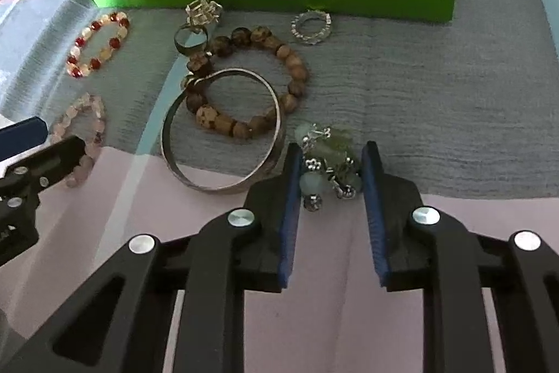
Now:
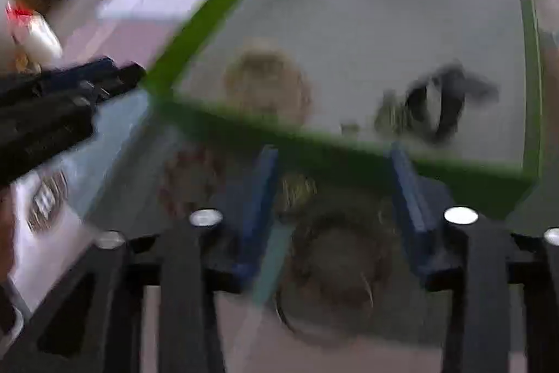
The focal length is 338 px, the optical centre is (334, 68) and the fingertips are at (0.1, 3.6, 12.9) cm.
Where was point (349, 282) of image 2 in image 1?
[255, 110]
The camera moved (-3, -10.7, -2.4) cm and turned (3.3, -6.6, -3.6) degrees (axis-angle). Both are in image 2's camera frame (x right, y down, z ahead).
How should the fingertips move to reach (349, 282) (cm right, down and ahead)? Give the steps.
Match in image 1: (255, 110)
Lens distortion: too large to triangulate
Estimated depth: about 17.7 cm
Right of the camera: about 0.9 cm
Down from the camera: about 13.2 cm
From the fingertips = (right, down, depth) - fingertips = (0.9, 13.2, 17.7) - (0.1, 3.6, 12.9) = (0.8, 9.6, 4.8) cm
Would the fingertips close on that exact spot? no
